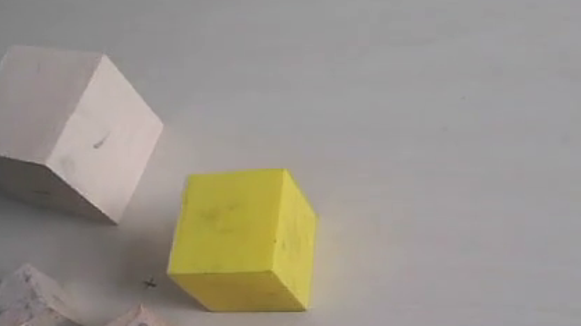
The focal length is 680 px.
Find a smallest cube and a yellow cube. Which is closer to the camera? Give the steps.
Smallest cube: at (28, 319), depth ~ 39.4 cm
Yellow cube: at (241, 257), depth ~ 34.3 cm
Compare the depths: 34.3 < 39.4
Closer: yellow cube
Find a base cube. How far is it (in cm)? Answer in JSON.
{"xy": [59, 130], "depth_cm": 38.5}
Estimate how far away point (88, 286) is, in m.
0.44
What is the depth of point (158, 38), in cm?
52.5
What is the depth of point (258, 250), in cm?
34.3
